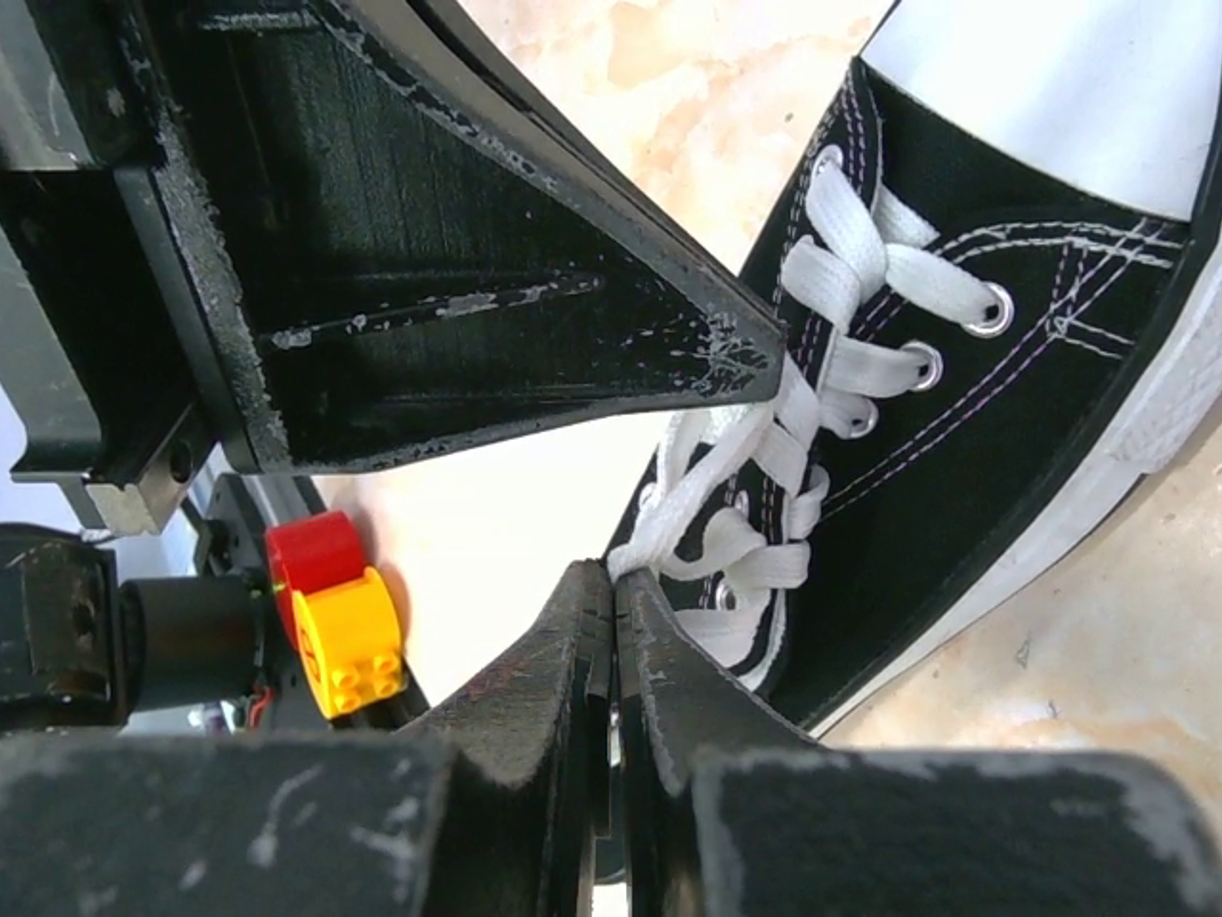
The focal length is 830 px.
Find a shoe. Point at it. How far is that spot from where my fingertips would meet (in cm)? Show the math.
Where the fingertips would meet: at (612, 578), depth ≈ 14.9 cm
Shoe: at (1018, 262), depth ≈ 13.5 cm
Ahead = object depth - fingertip depth = 13.5 - 14.9 = -1.4 cm
Right of the fingertips ≈ 6.7 cm
Down from the fingertips ≈ -5.4 cm
Total distance = √(ahead² + right² + down²) = √((-1.4)² + 6.7² + (-5.4)²) = 8.7 cm
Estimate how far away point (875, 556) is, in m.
0.16
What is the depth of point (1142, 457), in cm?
13.8
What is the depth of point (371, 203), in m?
0.11
